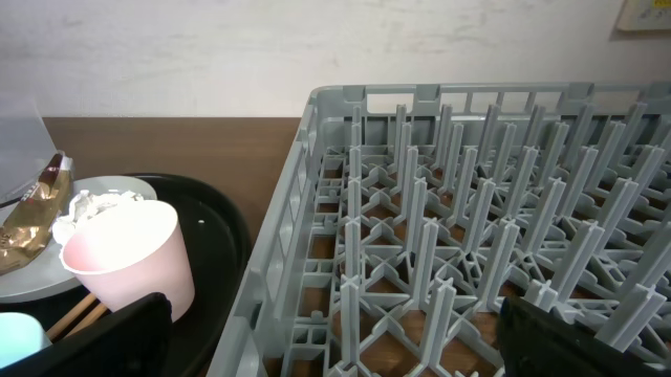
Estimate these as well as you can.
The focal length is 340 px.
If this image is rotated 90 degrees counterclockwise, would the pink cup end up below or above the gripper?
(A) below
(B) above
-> (A) below
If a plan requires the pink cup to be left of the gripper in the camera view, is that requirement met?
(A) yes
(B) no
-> (A) yes
